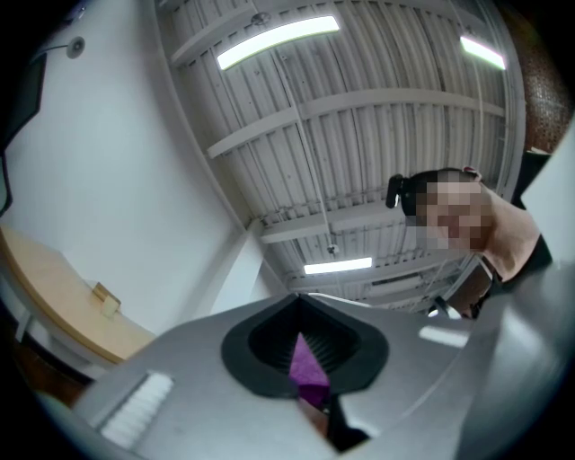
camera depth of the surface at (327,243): 249.5 centimeters
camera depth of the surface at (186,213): 123.7 centimeters
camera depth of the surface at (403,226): 204.7 centimeters
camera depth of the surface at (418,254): 237.6 centimeters
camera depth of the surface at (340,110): 124.3 centimeters
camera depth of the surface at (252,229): 202.7 centimeters
